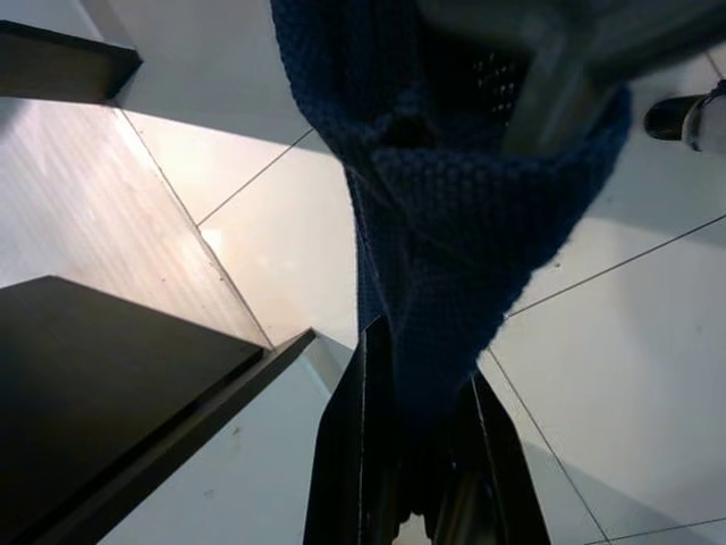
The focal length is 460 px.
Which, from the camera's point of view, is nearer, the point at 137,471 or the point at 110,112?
the point at 137,471

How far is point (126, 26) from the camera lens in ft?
3.027

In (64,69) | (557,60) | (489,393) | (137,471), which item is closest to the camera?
(557,60)

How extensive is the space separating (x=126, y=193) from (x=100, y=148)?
0.360 ft

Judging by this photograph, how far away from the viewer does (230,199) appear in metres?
0.978

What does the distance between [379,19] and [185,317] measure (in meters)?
1.113

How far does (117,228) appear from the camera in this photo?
106.7cm

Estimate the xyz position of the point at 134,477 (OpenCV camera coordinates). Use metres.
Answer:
(-0.314, 0.280, 0.617)

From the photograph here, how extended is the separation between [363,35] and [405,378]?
0.052 m

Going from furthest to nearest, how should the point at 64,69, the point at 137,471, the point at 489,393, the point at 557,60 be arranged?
1. the point at 64,69
2. the point at 137,471
3. the point at 489,393
4. the point at 557,60

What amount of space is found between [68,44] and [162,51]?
16.1 centimetres

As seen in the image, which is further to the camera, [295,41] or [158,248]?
[158,248]

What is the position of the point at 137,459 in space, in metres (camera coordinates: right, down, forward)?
(-0.339, 0.280, 0.675)

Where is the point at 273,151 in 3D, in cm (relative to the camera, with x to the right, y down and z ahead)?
(-18.5, -23.8, 91.7)

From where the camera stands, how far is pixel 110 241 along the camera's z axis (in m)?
1.084

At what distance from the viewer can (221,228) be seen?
39.64 inches

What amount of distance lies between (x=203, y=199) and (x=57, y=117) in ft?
1.264

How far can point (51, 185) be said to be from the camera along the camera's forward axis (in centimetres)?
108.9

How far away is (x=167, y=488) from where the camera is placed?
64.0cm

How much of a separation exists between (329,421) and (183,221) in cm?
103.2

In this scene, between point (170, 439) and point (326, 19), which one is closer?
point (326, 19)

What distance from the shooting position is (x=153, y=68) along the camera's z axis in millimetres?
935

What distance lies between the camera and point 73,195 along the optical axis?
42.33 inches
